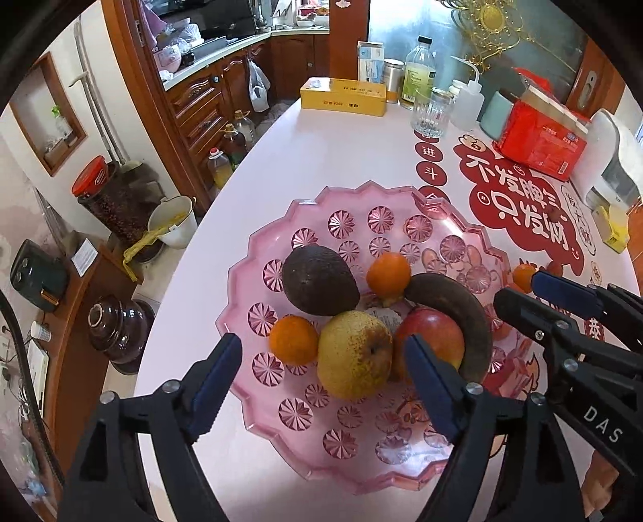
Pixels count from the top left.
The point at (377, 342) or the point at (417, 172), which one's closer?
The point at (377, 342)
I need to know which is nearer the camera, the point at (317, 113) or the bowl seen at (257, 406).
The bowl seen at (257, 406)
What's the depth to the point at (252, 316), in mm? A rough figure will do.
202 millimeters
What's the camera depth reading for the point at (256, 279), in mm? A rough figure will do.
212 millimeters
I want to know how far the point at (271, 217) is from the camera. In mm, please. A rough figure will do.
316 millimeters
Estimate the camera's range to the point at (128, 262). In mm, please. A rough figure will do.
875 millimeters
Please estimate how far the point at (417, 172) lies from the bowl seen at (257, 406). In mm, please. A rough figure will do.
390 millimeters
